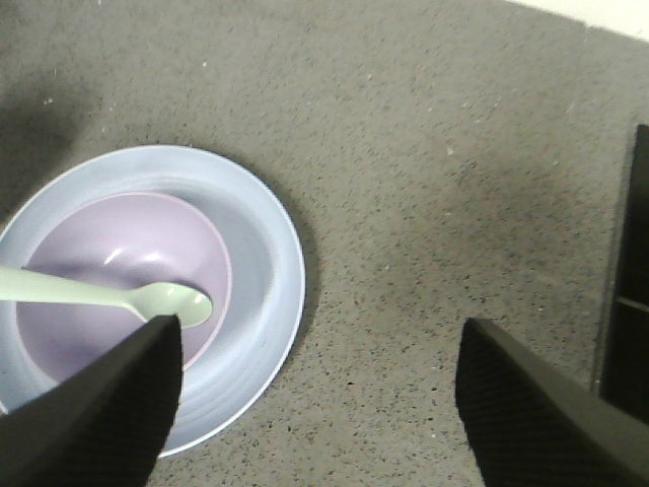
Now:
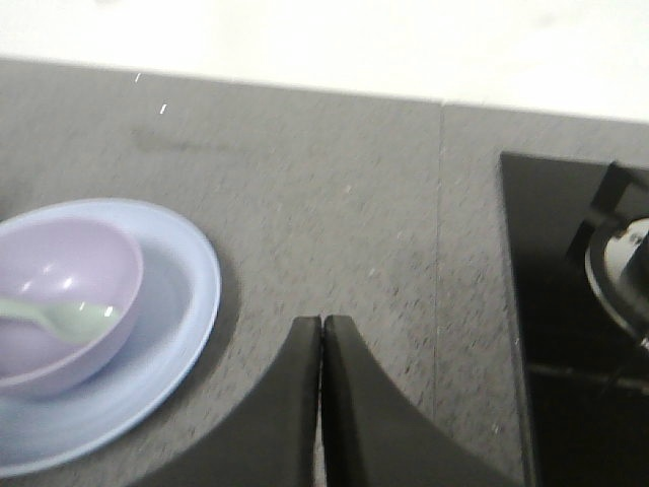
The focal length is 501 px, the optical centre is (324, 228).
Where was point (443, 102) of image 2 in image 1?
[588, 24]
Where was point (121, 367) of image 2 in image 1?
[205, 355]
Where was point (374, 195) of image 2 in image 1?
[479, 165]
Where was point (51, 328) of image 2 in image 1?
[141, 319]
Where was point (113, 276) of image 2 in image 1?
[197, 254]
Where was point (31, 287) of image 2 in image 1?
[116, 252]
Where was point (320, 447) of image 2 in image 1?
on the gripper
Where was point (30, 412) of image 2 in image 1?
hidden
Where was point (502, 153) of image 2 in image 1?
[642, 123]
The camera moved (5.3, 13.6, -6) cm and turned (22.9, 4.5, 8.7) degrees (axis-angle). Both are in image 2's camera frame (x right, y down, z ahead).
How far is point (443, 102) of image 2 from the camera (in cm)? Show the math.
Same point in image 1: (588, 24)
Lens distortion: small
With the camera's turn undone = (588, 24) rotated by (-22.9, -4.5, -8.7) degrees = (505, 207)
Shift in y = 207 − 102 = 105 px
Pixels from centre = 207 − 228 = -21 px
Depth = (focal length × move down − pixels from centre × move ahead) ÷ shift = (501 × 13.6 − (-21) × (-6)) ÷ 105 = (6813.6 − 126) ÷ 105 = 6687.6 ÷ 105 = 63.7 cm
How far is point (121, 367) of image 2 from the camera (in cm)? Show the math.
Same point in image 1: (205, 355)
Lens distortion: small
With the camera's turn undone = (205, 355) rotated by (-22.9, -4.5, -8.7) degrees = (174, 640)
Shift in y = 640 − 367 = 273 px
Pixels from centre = 640 − 228 = 412 px
Depth = (focal length × move down − pixels from centre × move ahead) ÷ shift = (501 × 13.6 − 412 × (-6)) ÷ 273 = (6813.6 − (-2472)) ÷ 273 = 9285.6 ÷ 273 = 34.0 cm
